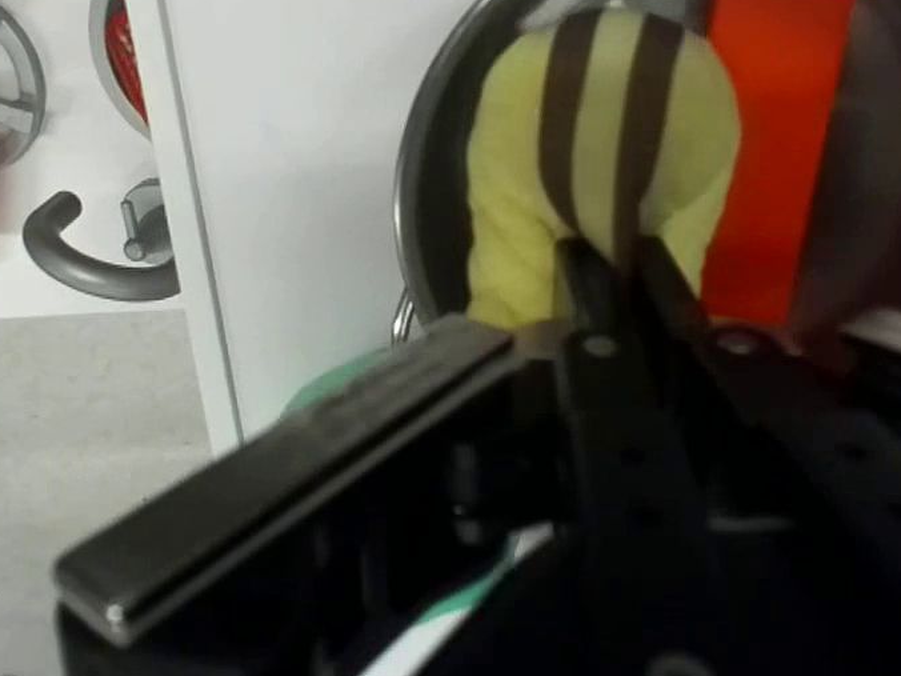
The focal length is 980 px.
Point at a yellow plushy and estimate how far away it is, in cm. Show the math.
Location: (607, 120)
Edges: (467, 170), (732, 167)
Span in the image = sqrt((732 - 467)^2 + (170 - 167)^2) = 265 px
True span: about 4.7 cm
Distance = focal length * true span / span in the image = 980 * 4.7 / 265 = 17.4 cm
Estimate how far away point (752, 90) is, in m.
0.195
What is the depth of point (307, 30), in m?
0.249
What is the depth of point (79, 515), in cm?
134.1
